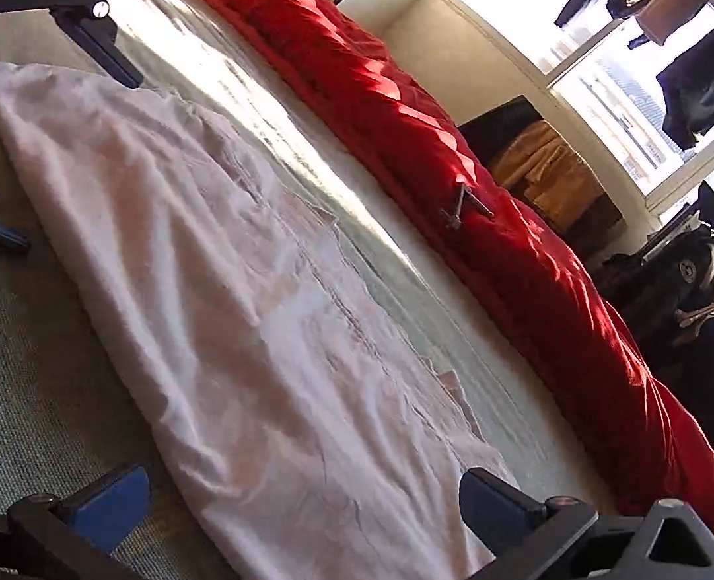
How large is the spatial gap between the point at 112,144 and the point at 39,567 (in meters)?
0.265

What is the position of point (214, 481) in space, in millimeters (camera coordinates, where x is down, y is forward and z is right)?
(73, 173, -54)

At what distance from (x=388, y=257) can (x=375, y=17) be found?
2.091 metres

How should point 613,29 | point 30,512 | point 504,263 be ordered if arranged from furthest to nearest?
point 613,29, point 504,263, point 30,512

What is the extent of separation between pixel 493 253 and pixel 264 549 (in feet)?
2.015

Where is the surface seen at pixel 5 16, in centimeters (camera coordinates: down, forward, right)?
(-24.8, 29.0, -28.3)

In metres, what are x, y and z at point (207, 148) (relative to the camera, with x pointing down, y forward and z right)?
(-0.116, 0.373, -0.117)

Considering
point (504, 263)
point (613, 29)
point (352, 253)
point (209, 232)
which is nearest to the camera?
point (209, 232)

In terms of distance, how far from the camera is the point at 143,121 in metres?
0.322

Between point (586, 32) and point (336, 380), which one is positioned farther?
point (586, 32)

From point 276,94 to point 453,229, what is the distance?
0.327 metres

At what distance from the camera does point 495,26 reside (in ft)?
7.132

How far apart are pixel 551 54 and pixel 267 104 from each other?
81.91 inches

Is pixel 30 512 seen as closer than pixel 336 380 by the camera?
Yes

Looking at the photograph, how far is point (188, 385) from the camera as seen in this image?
0.643 feet

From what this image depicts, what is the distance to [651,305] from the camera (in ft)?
4.033

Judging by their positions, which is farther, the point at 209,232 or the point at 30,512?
the point at 209,232

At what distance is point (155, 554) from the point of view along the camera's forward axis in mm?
140

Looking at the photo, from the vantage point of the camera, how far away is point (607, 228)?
5.401 feet

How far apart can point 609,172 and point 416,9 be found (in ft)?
4.052

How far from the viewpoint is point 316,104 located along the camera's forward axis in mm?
758

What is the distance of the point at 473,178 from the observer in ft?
2.858

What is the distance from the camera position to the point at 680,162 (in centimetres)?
198.3
